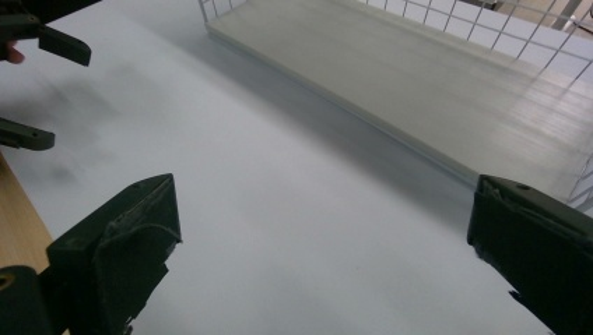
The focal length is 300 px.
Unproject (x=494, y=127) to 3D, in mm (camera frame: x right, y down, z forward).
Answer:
(165, -34, 249)

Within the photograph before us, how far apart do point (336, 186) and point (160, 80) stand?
0.747 ft

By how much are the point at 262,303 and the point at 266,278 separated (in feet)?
0.05

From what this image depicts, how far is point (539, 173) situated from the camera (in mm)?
222

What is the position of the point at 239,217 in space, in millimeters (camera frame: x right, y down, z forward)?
(-43, 38, 234)

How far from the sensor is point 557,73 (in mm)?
282

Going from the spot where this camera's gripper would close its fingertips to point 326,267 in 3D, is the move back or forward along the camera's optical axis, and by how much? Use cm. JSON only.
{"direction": "forward", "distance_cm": 9.6}

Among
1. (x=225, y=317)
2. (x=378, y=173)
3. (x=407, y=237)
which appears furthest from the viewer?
(x=378, y=173)

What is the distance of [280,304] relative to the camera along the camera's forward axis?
197 millimetres

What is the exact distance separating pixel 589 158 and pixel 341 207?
0.629ft

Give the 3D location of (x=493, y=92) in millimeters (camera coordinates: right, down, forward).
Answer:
(178, -68, 272)

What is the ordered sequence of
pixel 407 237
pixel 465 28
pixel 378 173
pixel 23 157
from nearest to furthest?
pixel 407 237 < pixel 378 173 < pixel 23 157 < pixel 465 28

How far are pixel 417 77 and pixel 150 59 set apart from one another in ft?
0.96

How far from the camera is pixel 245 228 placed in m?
0.23

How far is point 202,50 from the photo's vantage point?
13.93 inches

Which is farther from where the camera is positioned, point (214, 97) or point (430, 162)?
point (214, 97)

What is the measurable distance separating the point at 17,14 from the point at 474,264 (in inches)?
15.81

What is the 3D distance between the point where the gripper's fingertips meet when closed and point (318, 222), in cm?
11.9

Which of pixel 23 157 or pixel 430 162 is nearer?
pixel 430 162

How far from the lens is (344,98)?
275 mm

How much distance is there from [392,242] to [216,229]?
130mm

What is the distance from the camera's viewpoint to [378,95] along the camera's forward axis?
0.28m

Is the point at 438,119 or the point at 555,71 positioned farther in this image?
the point at 555,71

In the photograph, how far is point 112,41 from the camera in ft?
1.23

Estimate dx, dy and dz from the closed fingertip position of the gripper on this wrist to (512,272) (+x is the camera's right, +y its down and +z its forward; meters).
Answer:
(0.045, 0.018, -0.037)

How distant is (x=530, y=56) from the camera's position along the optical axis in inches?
12.30

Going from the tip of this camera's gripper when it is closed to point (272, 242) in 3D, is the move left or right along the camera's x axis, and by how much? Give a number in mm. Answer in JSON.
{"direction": "left", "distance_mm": 26}
